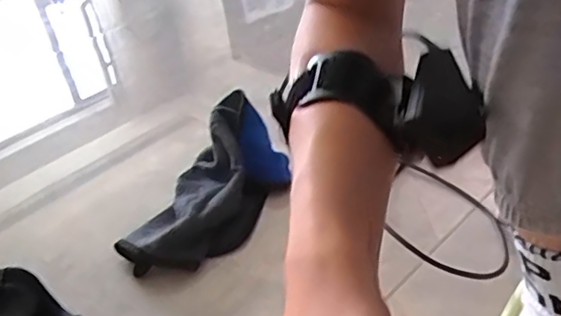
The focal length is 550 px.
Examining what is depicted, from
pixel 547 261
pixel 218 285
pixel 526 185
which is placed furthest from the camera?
pixel 218 285

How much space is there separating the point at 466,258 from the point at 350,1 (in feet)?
1.032

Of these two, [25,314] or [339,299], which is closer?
[339,299]

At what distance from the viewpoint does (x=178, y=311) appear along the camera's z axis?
0.499 metres

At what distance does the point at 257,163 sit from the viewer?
1.981 ft

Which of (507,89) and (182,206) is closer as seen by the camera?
(507,89)

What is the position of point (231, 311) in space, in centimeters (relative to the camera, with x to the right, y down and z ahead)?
(-4.4, 13.9, 49.8)

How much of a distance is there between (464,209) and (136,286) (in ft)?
1.101

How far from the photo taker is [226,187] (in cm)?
57.4

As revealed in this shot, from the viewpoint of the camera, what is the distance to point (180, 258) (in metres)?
0.530

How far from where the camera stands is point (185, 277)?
0.534 metres

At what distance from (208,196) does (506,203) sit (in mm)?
342

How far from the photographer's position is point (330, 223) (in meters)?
0.206

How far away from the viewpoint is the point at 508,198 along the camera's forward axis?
0.935ft

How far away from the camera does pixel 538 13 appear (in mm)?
199

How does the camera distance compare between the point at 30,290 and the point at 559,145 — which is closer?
the point at 559,145

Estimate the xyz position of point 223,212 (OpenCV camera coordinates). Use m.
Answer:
(-0.059, 0.056, 0.565)

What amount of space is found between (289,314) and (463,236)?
0.387 metres

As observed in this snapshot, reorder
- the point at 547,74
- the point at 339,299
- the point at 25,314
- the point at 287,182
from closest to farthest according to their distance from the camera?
the point at 339,299 → the point at 547,74 → the point at 25,314 → the point at 287,182

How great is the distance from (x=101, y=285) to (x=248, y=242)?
14.9 cm

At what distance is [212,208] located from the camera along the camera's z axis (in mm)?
558

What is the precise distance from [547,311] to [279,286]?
238 mm

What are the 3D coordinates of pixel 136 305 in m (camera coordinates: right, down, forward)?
(-0.133, 0.137, 0.508)
